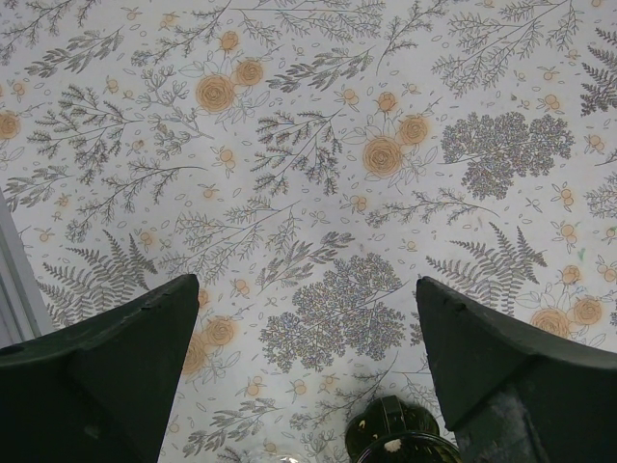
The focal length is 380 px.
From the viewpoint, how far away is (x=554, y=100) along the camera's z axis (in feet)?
1.227

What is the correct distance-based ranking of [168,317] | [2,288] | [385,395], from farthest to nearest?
[2,288] > [385,395] > [168,317]

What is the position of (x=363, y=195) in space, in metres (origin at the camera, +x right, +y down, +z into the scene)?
(0.054, -0.040, 0.377)

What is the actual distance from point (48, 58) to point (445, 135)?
418 mm

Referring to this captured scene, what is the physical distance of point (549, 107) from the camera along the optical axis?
374 millimetres

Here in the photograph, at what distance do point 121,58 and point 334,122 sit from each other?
0.755ft

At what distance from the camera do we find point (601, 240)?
370mm

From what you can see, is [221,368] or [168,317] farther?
[221,368]

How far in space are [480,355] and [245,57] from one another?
375 millimetres

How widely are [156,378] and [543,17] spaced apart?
46.7 cm

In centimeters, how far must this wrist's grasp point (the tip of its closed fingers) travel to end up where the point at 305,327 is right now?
23.8

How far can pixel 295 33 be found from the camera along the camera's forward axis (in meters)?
0.382

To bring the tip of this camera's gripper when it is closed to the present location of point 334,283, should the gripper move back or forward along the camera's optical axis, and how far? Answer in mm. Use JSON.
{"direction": "forward", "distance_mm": 227}

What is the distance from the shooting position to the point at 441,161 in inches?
14.79

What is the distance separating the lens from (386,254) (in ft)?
1.231

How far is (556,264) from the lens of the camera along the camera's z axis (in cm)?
37.1

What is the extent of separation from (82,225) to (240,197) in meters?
0.167

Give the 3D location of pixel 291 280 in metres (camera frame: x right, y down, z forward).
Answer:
(-0.018, 0.045, 0.377)

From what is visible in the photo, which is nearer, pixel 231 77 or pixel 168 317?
pixel 168 317

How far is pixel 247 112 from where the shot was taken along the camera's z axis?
38.1 cm

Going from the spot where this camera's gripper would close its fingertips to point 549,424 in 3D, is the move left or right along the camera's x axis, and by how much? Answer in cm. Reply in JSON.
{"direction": "right", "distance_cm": 4.5}

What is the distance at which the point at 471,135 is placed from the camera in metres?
0.375

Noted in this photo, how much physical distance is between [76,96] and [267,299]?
0.289m

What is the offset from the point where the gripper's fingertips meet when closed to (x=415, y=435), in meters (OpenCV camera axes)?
(0.088, 0.145, 0.156)

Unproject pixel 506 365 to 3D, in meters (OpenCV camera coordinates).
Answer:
(0.043, 0.028, 0.081)

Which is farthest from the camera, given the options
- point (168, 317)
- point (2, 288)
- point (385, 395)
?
point (2, 288)
